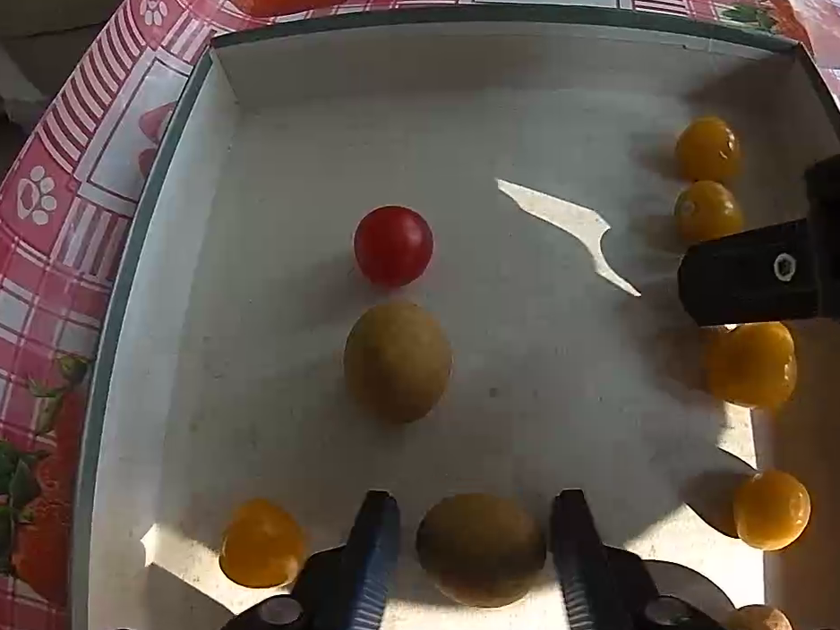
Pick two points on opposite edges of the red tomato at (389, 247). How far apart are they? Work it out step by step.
Real size ≈ 2.1 cm
Endpoints: (354, 247), (433, 247)
Apparent size = 433 - 354 = 79 px
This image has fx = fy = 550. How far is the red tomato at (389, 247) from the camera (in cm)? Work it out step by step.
Depth = focal length · real size / apparent size = 550 · 2.1 / 79 = 14.6 cm
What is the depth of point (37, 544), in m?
0.122
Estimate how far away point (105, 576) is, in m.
0.107
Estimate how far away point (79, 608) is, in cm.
9.6
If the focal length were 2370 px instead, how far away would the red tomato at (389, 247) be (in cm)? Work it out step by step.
Depth = focal length · real size / apparent size = 2370 · 2.1 / 79 = 63.0 cm
